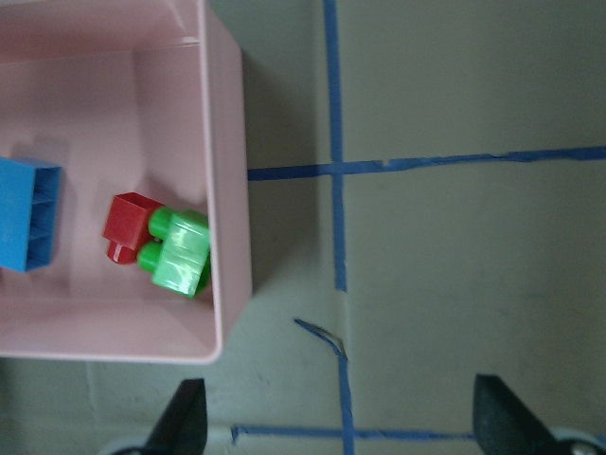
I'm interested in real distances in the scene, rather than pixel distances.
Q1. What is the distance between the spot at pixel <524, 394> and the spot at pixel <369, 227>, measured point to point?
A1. 190 mm

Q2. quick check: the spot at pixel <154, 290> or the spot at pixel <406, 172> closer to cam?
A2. the spot at pixel <406, 172>

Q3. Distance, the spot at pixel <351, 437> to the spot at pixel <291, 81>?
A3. 314 mm

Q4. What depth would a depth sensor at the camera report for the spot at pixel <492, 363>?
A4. 365 mm

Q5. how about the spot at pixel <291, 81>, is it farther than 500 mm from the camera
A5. nope

